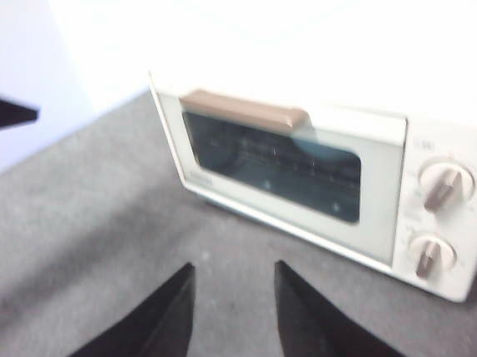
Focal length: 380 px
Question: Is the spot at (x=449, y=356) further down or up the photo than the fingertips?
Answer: down

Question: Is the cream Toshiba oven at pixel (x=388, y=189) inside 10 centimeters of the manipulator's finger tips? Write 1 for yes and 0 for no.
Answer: 0

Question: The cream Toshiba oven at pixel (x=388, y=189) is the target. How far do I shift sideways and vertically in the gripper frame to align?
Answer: right by 12.9 centimeters, down by 4.6 centimeters

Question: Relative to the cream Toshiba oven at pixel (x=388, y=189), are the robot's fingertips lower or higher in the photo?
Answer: lower

